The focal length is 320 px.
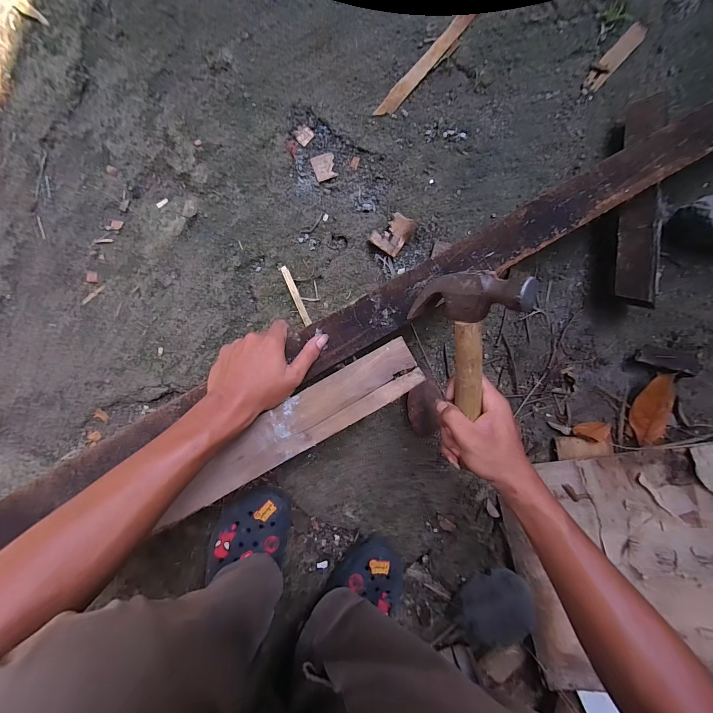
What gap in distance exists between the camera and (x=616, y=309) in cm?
52.7

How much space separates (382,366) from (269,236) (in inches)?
10.84

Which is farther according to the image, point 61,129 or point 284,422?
point 61,129

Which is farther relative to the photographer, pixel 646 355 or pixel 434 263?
pixel 646 355

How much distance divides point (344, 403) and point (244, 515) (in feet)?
0.789

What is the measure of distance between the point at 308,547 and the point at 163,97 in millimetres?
714

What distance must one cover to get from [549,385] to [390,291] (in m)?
0.327

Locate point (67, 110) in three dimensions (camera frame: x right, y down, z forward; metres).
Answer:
(-0.405, -0.343, 0.450)

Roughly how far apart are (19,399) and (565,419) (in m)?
0.831

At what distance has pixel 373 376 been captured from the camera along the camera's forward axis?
1.283ft

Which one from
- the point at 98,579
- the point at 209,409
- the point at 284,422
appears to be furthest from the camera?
the point at 284,422

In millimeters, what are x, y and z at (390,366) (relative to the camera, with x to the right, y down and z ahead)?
(41, 12, 392)

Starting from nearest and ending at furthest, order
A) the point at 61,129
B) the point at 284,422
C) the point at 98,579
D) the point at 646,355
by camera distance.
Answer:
the point at 98,579 → the point at 284,422 → the point at 61,129 → the point at 646,355

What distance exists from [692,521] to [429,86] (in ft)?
2.475

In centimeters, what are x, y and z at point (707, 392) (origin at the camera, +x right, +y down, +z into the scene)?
(59.3, 6.2, 54.4)

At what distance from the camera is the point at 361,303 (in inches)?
15.62

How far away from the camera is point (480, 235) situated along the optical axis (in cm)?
40.7

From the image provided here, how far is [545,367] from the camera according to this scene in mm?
524

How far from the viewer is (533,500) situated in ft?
1.038

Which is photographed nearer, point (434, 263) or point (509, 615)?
point (434, 263)

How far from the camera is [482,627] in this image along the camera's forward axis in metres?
0.464

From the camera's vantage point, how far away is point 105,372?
47.5cm

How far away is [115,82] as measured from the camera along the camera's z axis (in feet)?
1.494
